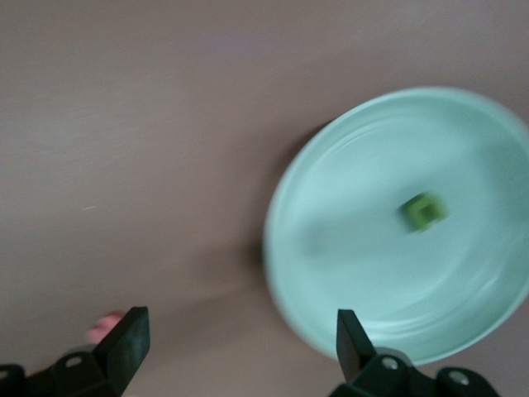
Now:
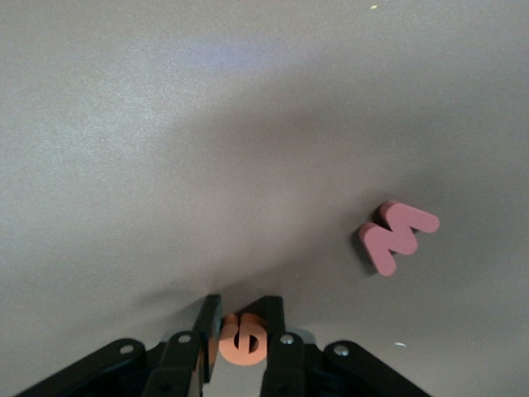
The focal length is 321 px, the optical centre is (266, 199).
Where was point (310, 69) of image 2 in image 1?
[58, 237]
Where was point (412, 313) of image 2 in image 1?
[138, 377]
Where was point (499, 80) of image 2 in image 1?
[174, 249]
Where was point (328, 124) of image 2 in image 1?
[72, 267]
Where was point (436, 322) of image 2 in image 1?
[155, 384]
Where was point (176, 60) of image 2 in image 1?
out of view
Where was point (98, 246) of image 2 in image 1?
out of view
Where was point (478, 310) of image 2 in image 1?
[182, 378]
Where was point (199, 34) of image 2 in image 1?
out of view
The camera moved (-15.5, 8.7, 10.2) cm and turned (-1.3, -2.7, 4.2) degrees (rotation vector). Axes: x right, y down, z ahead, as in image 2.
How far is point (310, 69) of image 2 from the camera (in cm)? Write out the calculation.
Match in image 1: (58, 237)
Lens distortion: small
With the camera's turn undone = (58, 237) rotated by (1.3, 2.7, -4.2) degrees = (82, 243)
Disparity in x = 82 − 310 = -228 px
Pixels from centre = 82 − 266 = -184 px
Depth = (focal length × move right − pixels from centre × move ahead) / disparity = (321 × (-15.5) − (-184) × 10.2) / (-228) = (-4975.5 − (-1876.8)) / (-228) = -3098.7 / (-228) = 13.6 cm
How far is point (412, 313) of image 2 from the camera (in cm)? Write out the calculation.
Match in image 1: (138, 377)
Lens distortion: small
With the camera's turn undone = (138, 377) rotated by (1.3, 2.7, -4.2) degrees = (169, 373)
Disparity in x = 169 − 412 = -243 px
Pixels from centre = 169 − 266 = -97 px
Depth = (focal length × move right − pixels from centre × move ahead) / disparity = (321 × (-15.5) − (-97) × 10.2) / (-243) = (-4975.5 − (-989.4)) / (-243) = -3986.1 / (-243) = 16.4 cm
